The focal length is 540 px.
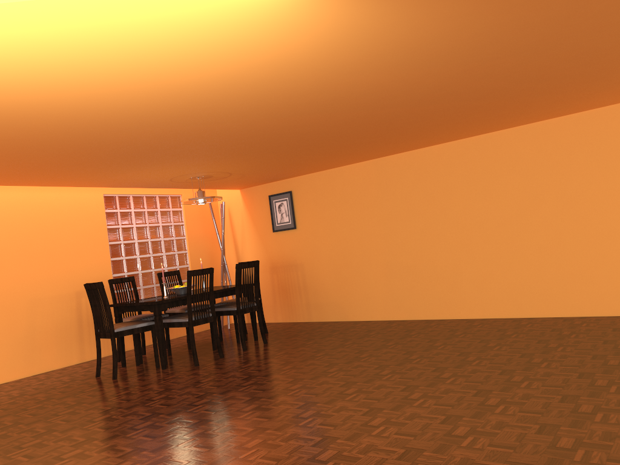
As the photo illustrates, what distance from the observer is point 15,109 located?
2.62 meters

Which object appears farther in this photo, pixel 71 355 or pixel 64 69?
pixel 71 355

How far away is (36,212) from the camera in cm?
521

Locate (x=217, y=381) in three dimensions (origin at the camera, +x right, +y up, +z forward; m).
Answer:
(-0.67, -1.07, 3.85)

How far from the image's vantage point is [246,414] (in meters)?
2.95

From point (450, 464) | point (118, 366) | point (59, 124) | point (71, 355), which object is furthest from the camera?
point (71, 355)

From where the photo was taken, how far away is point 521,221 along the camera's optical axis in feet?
15.8

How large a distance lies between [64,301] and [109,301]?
50 centimetres

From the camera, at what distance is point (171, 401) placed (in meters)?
3.43

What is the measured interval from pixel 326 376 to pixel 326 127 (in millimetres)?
1746

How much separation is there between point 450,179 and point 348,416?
3104 mm

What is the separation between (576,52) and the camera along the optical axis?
2834mm

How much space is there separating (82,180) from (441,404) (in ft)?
12.1

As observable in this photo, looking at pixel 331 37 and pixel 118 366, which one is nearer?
pixel 331 37

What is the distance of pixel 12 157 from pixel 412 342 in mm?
3239

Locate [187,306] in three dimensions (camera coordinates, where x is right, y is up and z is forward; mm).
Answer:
(-1029, -620, 4527)

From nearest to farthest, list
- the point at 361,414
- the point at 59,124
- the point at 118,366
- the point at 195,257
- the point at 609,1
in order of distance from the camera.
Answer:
the point at 609,1
the point at 361,414
the point at 59,124
the point at 118,366
the point at 195,257

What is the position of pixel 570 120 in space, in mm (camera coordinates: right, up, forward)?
(2201, 950, 4543)

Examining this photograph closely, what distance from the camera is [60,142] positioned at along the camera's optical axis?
3371mm

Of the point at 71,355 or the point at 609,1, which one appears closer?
the point at 609,1

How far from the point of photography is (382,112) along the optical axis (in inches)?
144

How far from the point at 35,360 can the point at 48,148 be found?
2.50 metres

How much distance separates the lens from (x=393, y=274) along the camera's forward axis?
563 centimetres
